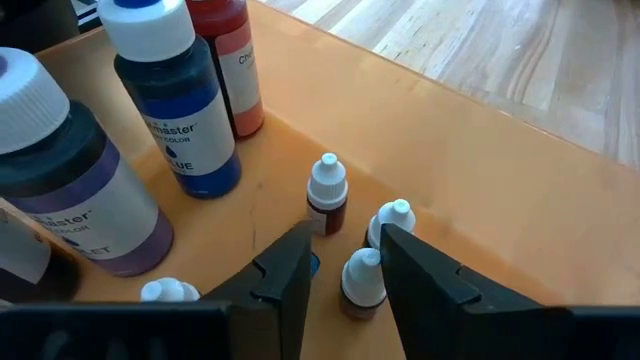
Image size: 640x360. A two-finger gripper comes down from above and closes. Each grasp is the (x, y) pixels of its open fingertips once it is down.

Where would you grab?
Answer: [[291, 232], [355, 182]]

